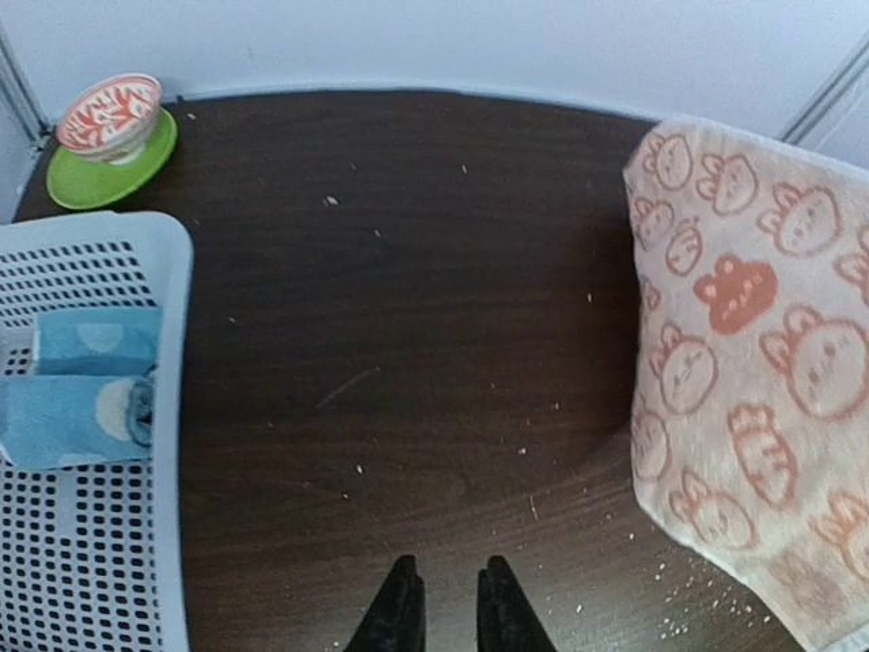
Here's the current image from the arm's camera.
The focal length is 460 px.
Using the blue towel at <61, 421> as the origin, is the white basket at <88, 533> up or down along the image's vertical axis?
Down.
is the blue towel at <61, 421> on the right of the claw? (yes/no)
No.
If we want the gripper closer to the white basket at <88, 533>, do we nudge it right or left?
Left.
